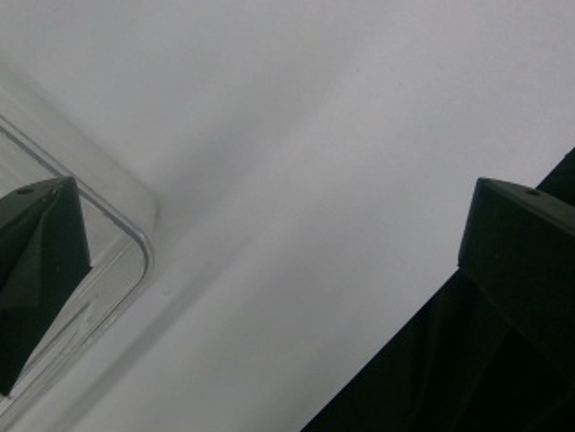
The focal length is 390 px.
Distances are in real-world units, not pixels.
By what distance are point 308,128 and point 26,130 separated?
0.120 metres

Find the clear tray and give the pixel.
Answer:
(99, 193)

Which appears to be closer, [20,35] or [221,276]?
[20,35]

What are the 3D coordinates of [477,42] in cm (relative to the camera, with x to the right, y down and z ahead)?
(9.3, -8.6, 19.9)

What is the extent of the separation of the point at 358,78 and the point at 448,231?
0.317 ft

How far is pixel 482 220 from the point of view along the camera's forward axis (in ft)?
0.300

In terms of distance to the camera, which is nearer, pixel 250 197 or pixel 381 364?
pixel 250 197

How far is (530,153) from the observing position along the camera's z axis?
224 millimetres

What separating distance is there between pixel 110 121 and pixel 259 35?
0.073m

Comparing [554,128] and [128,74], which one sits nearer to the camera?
[128,74]

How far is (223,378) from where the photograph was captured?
0.199 m

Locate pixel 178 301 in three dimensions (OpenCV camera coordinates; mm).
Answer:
(-52, 41, 183)

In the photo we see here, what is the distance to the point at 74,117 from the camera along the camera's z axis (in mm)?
153

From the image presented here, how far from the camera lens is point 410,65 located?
0.191 m

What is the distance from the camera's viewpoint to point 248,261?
0.189 m

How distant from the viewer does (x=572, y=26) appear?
213 mm

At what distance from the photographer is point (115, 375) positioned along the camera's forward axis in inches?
7.13

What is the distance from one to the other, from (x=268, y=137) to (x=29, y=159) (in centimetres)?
10.1
